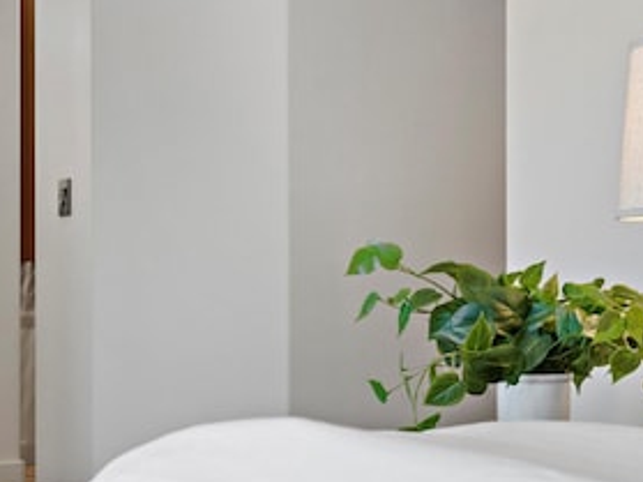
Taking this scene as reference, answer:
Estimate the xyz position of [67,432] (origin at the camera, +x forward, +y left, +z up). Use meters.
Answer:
(3.74, 0.65, -0.49)

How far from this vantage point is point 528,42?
9.64 ft

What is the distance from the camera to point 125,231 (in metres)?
3.62

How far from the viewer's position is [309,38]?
12.1 ft

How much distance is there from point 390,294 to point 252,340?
15.0 inches

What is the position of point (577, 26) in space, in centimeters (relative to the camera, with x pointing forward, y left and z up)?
(280, -50, 42)

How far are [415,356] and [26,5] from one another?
2749 millimetres

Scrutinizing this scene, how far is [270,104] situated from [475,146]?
61cm

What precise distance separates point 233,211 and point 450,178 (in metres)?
0.61

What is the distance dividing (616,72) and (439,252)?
1243mm

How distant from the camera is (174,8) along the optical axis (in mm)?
3685

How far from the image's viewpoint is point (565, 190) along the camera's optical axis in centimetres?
282

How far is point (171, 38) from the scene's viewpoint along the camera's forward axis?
3682mm

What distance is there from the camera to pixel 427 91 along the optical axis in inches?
151

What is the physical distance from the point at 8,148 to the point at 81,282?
1.41m

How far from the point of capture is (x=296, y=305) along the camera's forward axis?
3647mm

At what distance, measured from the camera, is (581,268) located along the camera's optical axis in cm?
279

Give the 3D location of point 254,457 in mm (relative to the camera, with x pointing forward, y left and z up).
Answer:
(1215, 56, -182)
